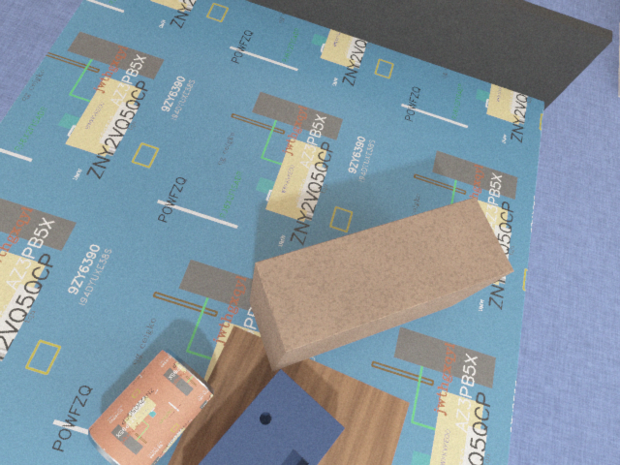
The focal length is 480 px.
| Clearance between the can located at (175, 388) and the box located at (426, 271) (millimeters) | 69 |
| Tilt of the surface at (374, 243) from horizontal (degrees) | 0 |
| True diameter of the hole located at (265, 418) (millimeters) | 13 |
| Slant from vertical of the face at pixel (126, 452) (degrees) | 71 |
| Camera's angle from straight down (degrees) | 24 |
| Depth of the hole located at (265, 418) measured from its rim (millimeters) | 14 |
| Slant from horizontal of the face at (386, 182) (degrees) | 0 |
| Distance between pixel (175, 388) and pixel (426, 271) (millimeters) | 276 |
